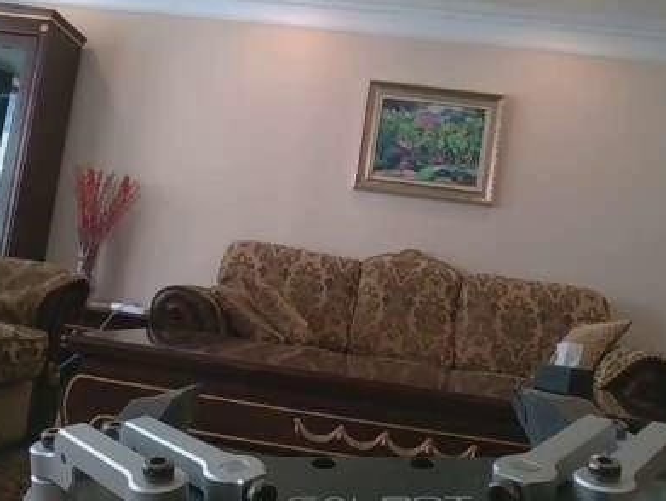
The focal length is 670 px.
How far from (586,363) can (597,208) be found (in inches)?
47.53

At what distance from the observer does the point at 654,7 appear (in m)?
3.612

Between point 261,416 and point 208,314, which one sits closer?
point 261,416

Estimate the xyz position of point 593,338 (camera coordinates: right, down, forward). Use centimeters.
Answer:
(116.0, 39.1, 297.8)

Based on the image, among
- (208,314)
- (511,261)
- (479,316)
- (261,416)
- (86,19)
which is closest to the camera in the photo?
(261,416)

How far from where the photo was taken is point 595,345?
2.946m

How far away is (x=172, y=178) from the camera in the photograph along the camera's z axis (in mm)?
3948

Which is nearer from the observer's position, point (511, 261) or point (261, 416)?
point (261, 416)

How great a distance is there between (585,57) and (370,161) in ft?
4.482

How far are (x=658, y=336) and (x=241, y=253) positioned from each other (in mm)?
2301

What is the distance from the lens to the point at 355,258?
12.513 feet

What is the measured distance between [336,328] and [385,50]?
167.4 centimetres

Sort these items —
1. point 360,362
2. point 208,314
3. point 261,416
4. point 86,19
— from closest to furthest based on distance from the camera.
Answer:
point 261,416 → point 360,362 → point 208,314 → point 86,19

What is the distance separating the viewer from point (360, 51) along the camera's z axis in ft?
12.895

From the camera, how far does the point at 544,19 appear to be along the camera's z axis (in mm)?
3834

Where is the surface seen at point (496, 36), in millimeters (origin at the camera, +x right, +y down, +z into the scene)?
(950, -1246, 3874)

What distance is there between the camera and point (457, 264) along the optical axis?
3764 millimetres

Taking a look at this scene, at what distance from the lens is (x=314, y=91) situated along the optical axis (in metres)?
3.930

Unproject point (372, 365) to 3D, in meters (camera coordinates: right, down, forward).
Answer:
(0.121, 0.359, 2.086)

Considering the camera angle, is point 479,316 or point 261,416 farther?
point 479,316

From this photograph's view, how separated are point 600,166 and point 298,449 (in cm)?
279.6

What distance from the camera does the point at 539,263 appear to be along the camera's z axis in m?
3.726

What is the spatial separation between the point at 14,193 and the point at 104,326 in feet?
3.723
